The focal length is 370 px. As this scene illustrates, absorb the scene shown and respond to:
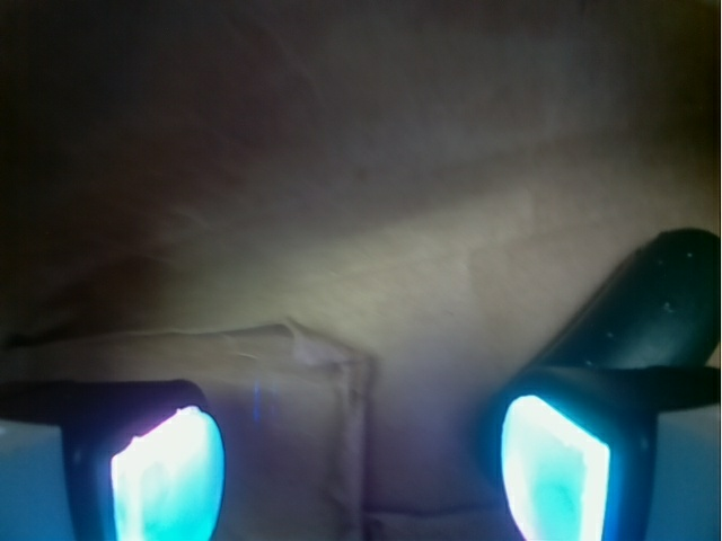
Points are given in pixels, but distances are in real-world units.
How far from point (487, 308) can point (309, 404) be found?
0.049m

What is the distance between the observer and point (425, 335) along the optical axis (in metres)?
0.090

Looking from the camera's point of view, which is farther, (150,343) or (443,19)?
(150,343)

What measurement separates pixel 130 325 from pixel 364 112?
7.8cm

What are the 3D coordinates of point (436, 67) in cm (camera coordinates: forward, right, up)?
(7.3, 1.9, 4.2)

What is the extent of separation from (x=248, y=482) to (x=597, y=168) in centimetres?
11.6

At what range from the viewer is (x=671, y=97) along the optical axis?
0.082m

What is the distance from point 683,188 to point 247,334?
11.7 centimetres

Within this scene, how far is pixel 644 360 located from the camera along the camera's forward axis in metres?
0.070

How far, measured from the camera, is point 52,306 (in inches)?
3.58

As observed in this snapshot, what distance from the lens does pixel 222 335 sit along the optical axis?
0.093 metres

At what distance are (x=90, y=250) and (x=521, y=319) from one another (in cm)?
10.5

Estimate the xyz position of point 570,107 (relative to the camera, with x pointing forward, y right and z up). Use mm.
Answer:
(83, 53, 39)

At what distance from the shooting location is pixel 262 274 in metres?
0.093

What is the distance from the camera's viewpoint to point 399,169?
0.290 ft

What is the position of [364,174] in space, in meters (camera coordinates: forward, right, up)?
(0.088, 0.005, 0.024)

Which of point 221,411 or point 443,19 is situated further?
point 221,411

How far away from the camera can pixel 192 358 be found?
9.3 cm

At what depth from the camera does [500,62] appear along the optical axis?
74 millimetres

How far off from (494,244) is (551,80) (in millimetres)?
38
